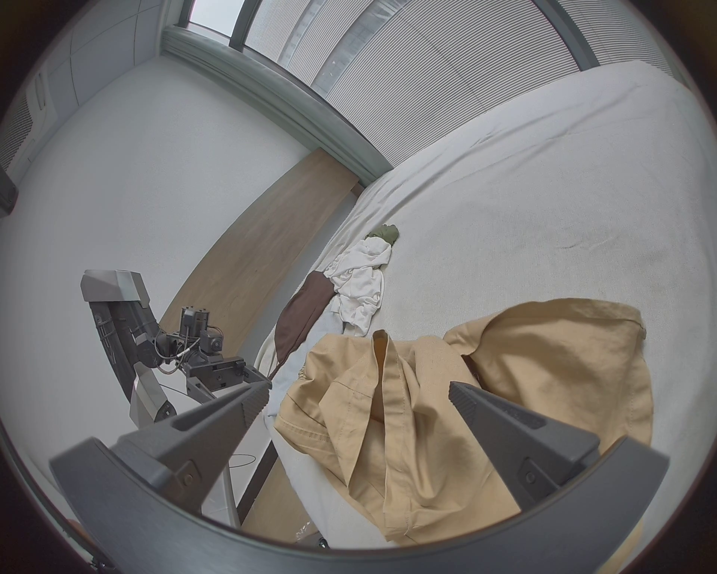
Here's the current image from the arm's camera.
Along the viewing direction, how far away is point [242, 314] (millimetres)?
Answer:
Estimated at 840 mm.
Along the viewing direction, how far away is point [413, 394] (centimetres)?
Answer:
The camera is 13 cm from point [413, 394].
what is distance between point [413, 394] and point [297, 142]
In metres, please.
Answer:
1.66 m or so.
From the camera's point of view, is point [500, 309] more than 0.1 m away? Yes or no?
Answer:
yes
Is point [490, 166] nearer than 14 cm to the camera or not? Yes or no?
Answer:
no
